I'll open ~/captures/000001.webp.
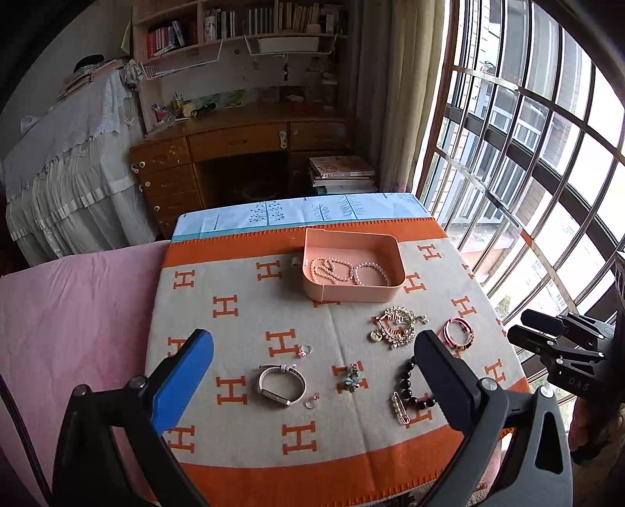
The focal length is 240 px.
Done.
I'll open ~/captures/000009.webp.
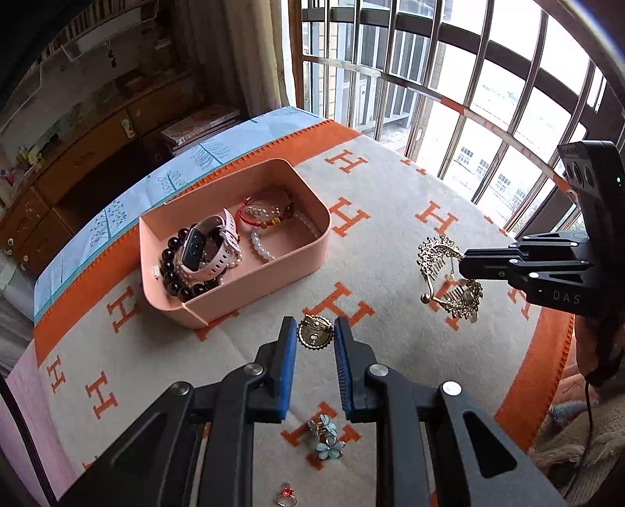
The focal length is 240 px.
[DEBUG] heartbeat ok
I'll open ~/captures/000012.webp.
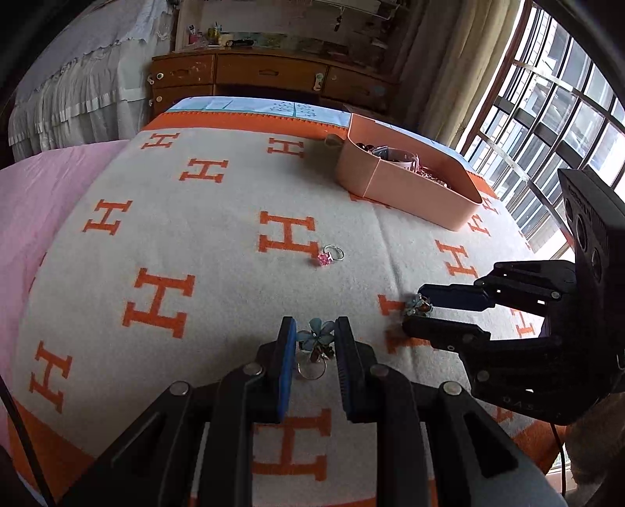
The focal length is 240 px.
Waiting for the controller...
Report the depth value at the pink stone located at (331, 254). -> 7.1 inches.
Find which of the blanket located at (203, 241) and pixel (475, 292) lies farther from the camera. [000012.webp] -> The blanket located at (203, 241).
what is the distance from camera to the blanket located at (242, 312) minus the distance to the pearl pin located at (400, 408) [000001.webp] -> 4.1 inches.
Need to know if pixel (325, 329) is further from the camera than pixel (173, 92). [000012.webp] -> No.
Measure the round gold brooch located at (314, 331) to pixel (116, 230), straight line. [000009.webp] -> 13.0 inches.
